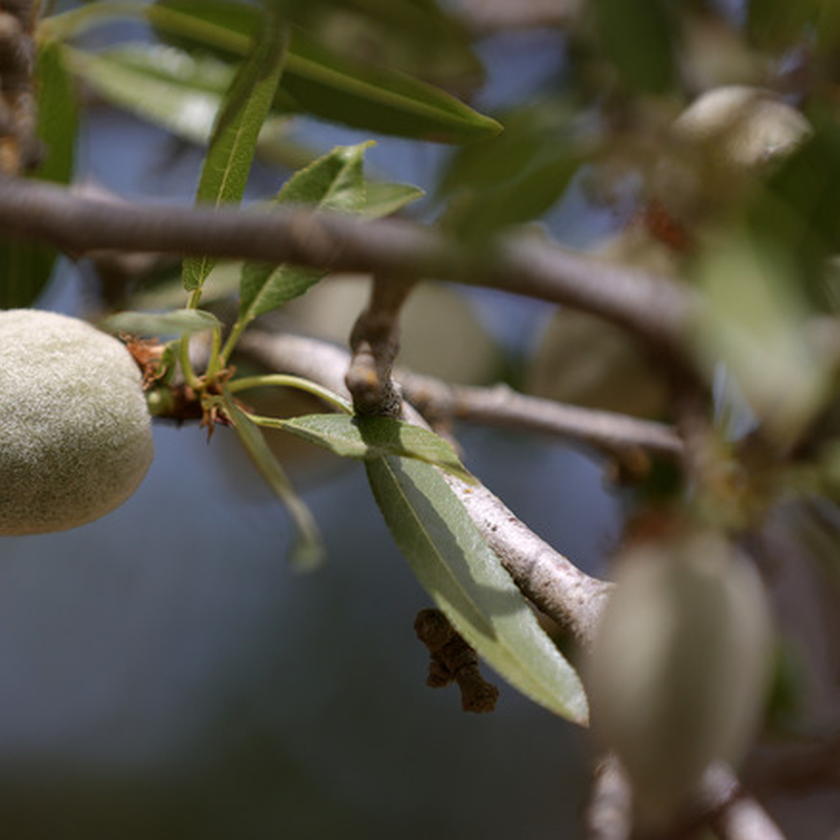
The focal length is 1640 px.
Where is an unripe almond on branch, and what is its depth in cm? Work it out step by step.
Location: (681, 668)
Opposite edges: (654, 825), (700, 534)
Apparent size = sqrt((700 - 654)^2 + (825 - 534)^2) = 295 px
True size ≈ 3.0 cm
Distance from the camera = focal length * true size / apparent size = 1640 * 3.0 / 295 = 16.7 cm
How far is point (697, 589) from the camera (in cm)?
16.8
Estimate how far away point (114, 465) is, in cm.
23.6
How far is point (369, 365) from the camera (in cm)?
22.5
